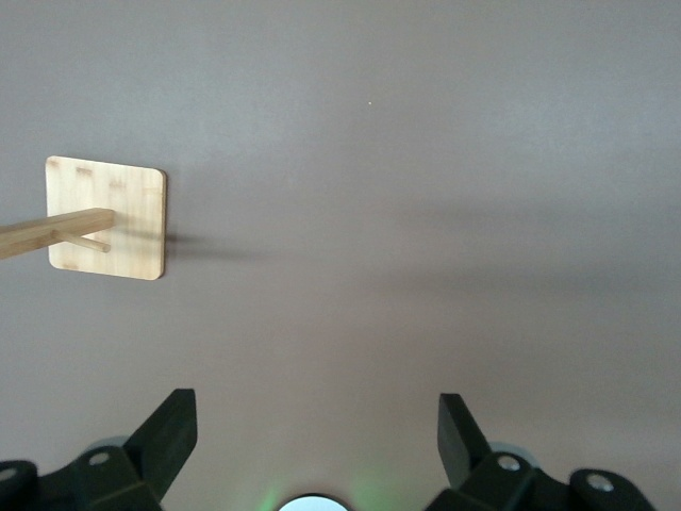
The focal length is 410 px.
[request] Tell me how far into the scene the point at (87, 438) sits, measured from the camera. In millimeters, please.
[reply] roughly 672 mm
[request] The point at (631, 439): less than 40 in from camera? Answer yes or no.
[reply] yes
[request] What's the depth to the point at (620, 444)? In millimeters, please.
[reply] roughly 683 mm
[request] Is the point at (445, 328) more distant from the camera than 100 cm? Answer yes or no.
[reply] no
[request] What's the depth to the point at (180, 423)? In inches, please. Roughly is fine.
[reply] roughly 5 in
